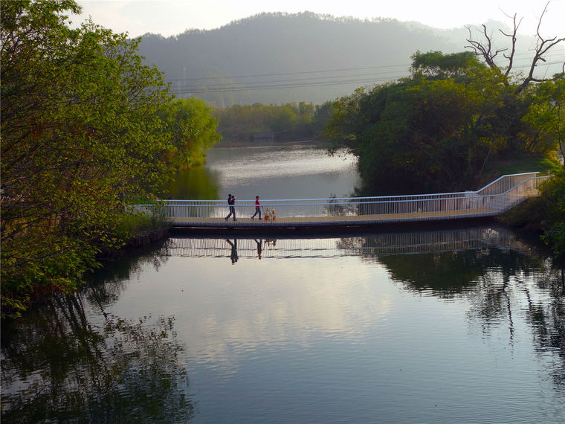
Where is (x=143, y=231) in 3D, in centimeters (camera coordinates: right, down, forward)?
(-653, 92, 2678)

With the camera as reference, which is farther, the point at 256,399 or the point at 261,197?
the point at 261,197

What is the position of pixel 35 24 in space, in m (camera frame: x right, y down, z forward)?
(-5.73, -4.35, 13.27)

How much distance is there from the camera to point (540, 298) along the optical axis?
17188 millimetres

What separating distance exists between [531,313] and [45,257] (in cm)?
1298

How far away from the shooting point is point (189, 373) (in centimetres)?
1278

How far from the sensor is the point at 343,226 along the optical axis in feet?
94.7

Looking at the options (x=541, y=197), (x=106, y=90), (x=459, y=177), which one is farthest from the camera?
(x=459, y=177)

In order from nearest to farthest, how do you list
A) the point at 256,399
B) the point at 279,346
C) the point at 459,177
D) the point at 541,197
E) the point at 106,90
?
1. the point at 256,399
2. the point at 279,346
3. the point at 106,90
4. the point at 541,197
5. the point at 459,177

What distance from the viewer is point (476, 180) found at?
121ft

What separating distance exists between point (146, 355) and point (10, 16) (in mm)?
8479

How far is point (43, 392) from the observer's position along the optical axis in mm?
12141

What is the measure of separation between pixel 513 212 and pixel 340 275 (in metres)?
12.0

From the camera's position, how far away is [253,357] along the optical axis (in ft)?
44.3

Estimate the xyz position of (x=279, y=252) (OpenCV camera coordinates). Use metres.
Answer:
(-0.11, 1.75, 24.73)

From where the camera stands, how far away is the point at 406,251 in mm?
24203

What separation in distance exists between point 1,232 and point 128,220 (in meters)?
11.6

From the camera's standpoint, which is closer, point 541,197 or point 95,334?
point 95,334

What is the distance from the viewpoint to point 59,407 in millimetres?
11500

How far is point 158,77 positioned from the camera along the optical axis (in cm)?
1970

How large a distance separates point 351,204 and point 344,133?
774 inches

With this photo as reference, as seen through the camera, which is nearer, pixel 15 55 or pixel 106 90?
pixel 15 55

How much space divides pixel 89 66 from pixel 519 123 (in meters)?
31.0
